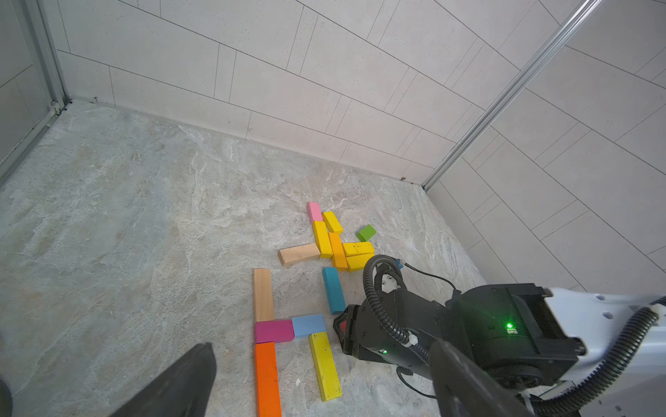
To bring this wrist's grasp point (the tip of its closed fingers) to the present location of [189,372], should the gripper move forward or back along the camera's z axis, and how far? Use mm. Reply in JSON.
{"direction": "back", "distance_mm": 18}

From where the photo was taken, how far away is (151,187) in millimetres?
427

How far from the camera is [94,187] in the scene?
38.3 centimetres

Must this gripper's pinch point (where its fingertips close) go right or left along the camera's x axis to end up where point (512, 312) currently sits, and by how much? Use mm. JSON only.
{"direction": "right", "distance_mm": 163}

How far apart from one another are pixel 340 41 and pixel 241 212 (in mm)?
445

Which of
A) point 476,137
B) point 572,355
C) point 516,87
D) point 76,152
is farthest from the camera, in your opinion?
point 476,137

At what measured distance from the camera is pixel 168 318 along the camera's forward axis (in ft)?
1.036

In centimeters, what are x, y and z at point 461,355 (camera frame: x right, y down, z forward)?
(4.7, 4.3, 7.9)

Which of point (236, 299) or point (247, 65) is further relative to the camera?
point (247, 65)

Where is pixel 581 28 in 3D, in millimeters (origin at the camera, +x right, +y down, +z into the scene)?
(724, -500, 654)

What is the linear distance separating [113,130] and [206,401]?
0.587 metres

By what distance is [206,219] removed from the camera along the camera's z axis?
43.3cm

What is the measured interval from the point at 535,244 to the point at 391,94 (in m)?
0.603

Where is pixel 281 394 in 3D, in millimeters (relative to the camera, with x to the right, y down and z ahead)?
(-58, 225, 319)

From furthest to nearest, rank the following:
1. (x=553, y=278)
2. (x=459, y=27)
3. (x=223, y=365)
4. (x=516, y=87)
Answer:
1. (x=516, y=87)
2. (x=553, y=278)
3. (x=459, y=27)
4. (x=223, y=365)

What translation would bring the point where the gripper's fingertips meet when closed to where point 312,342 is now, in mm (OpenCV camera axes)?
(-19, 135, 280)

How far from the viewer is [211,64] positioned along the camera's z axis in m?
0.524

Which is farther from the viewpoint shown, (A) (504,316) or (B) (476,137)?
(B) (476,137)

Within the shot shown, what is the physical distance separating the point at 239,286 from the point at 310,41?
52.6 cm

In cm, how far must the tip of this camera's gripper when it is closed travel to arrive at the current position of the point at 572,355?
20.6

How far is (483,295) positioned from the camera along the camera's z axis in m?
0.224

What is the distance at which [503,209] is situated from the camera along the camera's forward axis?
779 mm

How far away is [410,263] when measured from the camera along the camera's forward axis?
0.618 metres

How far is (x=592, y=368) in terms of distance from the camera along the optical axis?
0.596ft

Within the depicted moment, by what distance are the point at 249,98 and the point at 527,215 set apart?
34.63 inches

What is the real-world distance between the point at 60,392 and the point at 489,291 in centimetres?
44.2
